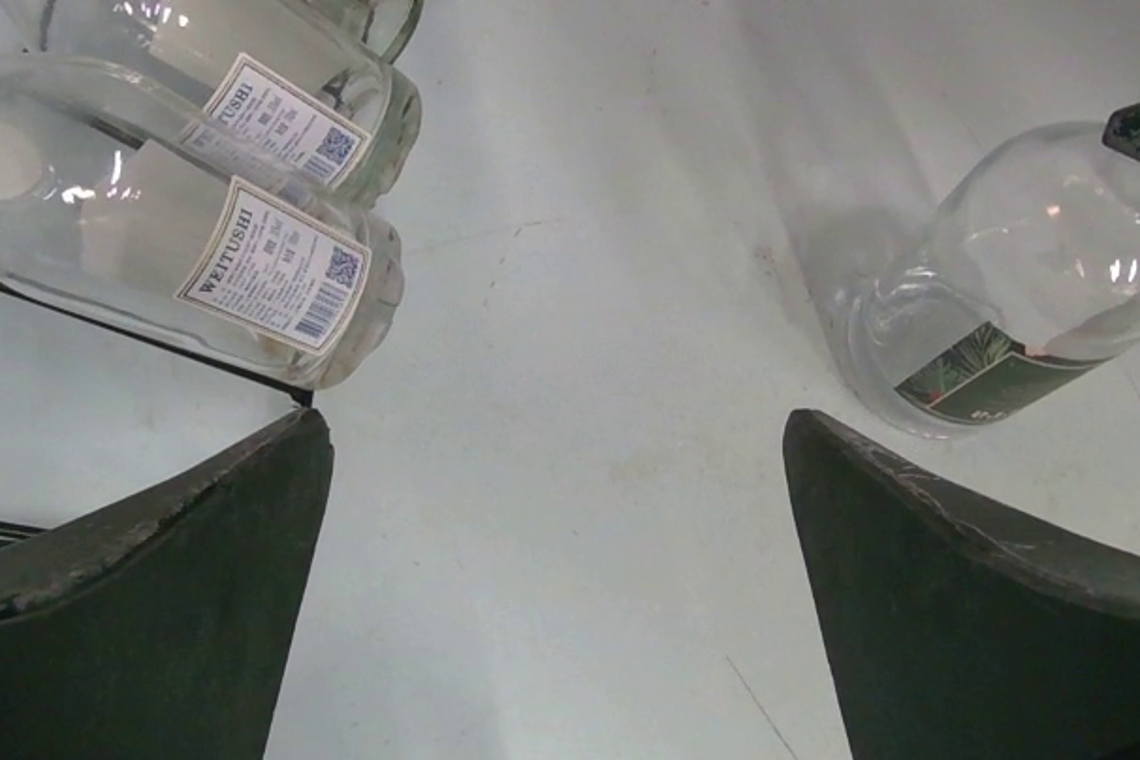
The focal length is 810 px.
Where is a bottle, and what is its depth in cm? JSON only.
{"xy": [243, 269], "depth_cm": 29.7}
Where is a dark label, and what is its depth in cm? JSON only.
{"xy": [986, 379], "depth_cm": 34.0}
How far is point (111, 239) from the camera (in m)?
0.277
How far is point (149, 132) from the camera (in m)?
0.289
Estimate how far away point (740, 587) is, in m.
0.372
